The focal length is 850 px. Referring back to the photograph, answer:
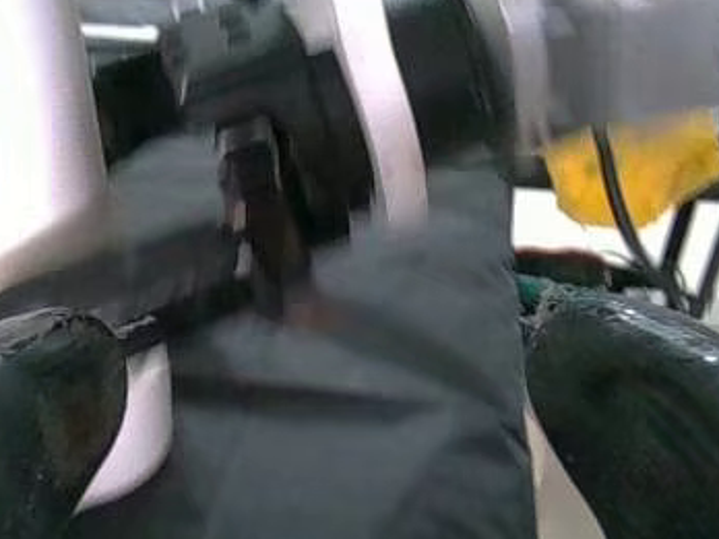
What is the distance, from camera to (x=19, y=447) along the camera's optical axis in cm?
6.9

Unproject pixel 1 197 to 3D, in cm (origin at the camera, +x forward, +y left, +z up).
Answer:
(19.2, 8.5, 1.7)

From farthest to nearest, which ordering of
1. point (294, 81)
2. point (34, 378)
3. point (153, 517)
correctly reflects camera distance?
point (153, 517)
point (294, 81)
point (34, 378)

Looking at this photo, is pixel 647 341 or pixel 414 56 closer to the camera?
pixel 647 341

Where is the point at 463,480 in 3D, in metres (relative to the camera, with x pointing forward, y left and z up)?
(0.293, -0.035, -0.072)

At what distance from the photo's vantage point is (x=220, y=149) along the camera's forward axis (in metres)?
0.176

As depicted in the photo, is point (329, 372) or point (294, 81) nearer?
point (294, 81)

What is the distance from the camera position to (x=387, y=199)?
191mm

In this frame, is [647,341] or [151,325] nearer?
[647,341]

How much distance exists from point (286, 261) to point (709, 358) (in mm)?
112

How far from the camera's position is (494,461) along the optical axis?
0.994ft

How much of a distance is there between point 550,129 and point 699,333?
12.9 centimetres

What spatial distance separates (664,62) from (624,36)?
12 millimetres

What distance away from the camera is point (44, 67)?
0.610 ft

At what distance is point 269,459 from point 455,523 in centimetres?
6.8

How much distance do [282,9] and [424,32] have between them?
31 millimetres

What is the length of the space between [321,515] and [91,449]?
0.198 metres

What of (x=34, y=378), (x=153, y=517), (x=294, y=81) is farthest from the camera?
(x=153, y=517)

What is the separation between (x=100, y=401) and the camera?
9.1 centimetres

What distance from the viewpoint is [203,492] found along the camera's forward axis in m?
0.282

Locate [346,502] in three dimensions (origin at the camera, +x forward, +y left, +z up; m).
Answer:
(0.281, 0.005, -0.078)

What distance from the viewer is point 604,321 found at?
87 mm

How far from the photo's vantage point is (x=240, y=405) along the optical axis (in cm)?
32.3
